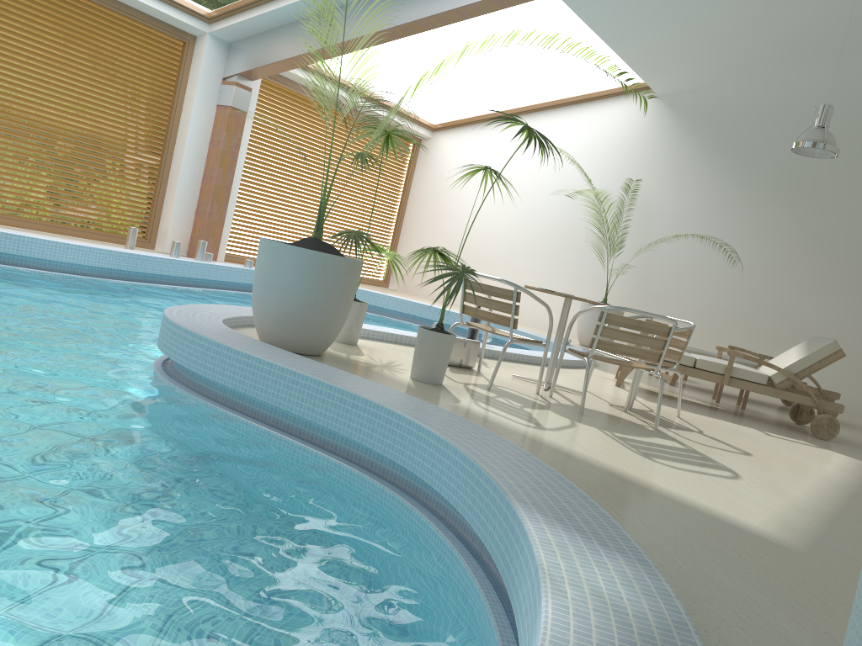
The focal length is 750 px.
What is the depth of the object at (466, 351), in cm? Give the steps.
Edge pixels: (466, 338), (462, 367)
Physical size ~ 22.0 cm
Apparent size = sqrt((466 - 462)**2 + (367 - 338)**2) = 29 px
Distance = focal length * physical size / apparent size = 750 * 22.0 / 29 = 569.0 cm
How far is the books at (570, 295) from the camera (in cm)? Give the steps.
Edge pixels: (550, 292), (586, 299)
Physical size ~ 27.1 cm
Apparent size = sqrt((586 - 550)**2 + (299 - 292)**2) = 37 px
Distance = focal length * physical size / apparent size = 750 * 27.1 / 37 = 549.3 cm
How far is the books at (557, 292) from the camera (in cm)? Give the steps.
Edge pixels: (535, 288), (574, 297)
Physical size ~ 29.9 cm
Apparent size = sqrt((574 - 535)**2 + (297 - 288)**2) = 40 px
Distance = focal length * physical size / apparent size = 750 * 29.9 / 40 = 560.6 cm
